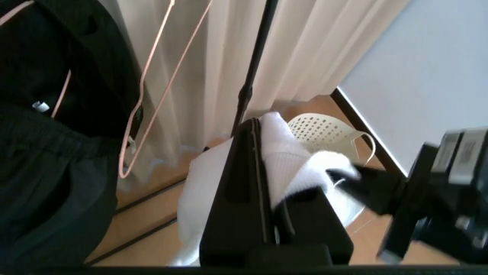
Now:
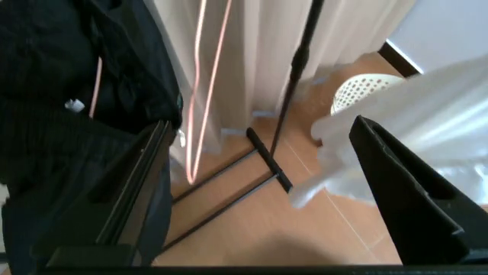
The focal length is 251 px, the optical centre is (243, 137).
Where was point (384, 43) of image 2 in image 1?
[335, 89]
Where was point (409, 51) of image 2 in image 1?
[353, 100]
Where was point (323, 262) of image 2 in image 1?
out of view
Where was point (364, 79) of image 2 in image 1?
[311, 118]
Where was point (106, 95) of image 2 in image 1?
[69, 101]
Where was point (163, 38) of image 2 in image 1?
[131, 59]
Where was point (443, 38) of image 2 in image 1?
[378, 94]
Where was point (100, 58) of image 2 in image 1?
[70, 71]
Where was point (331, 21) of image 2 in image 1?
[285, 66]
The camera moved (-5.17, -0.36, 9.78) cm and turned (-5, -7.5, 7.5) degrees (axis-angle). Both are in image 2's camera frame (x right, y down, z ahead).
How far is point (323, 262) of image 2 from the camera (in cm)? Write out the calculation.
Match in image 1: out of view, so can't triangulate
Estimated depth ~ 111.5 cm
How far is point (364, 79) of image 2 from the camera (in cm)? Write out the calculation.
Match in image 1: (311, 118)
Lens distortion: small
With the camera's turn undone = (311, 118) rotated by (5, 7.5, -7.5) degrees = (344, 83)
Parallax in x = 344 - 364 = -20 px
Pixels from centre = 344 - 243 = 101 px
Depth = (focal length * move right - pixels from centre * move ahead) / parallax = (251 * (-5.17) - 101 * 9.78) / (-20) = (-1297.67 - 987.78) / (-20) = -2285.45 / (-20) = 114.3 cm
